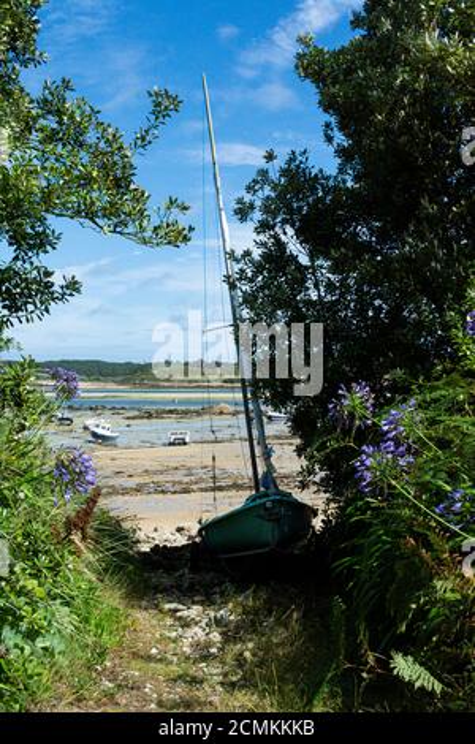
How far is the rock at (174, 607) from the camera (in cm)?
901.6
